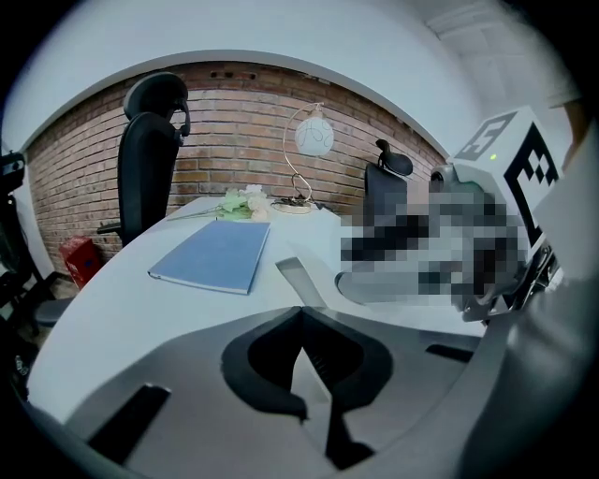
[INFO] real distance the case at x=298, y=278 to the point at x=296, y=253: 6.8 centimetres
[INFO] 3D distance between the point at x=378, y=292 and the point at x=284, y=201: 47.2 centimetres
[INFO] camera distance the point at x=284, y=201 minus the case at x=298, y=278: 31.2 centimetres
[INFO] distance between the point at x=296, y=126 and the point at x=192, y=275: 77.7 centimetres
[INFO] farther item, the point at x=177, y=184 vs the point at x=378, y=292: the point at x=177, y=184
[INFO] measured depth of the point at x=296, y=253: 25.6 centimetres
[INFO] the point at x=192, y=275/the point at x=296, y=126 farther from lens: the point at x=296, y=126
